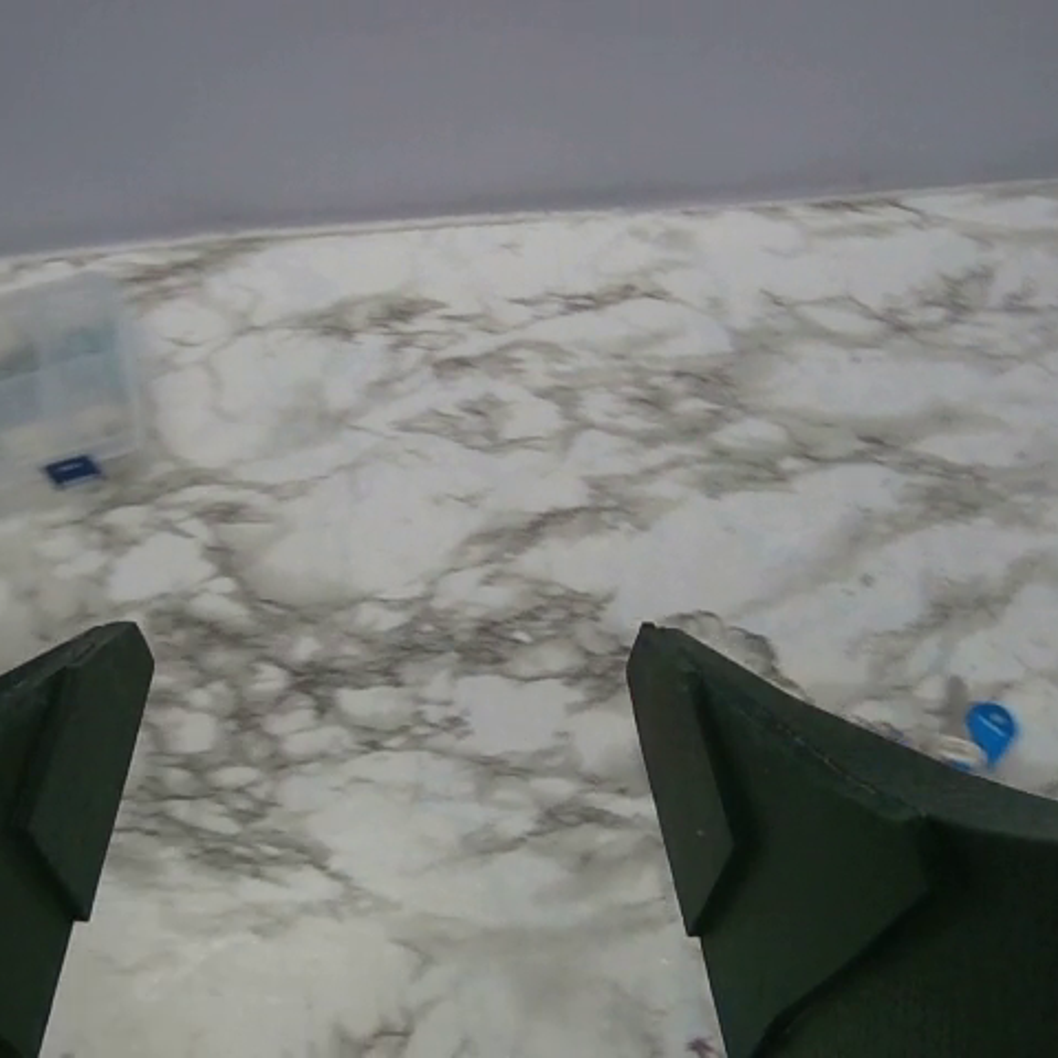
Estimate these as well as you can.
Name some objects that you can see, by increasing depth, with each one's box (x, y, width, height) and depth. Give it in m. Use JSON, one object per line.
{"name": "small blue plastic object", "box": [965, 701, 53, 66], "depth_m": 0.412}
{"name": "small blue plastic object", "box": [42, 454, 59, 33], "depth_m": 0.466}

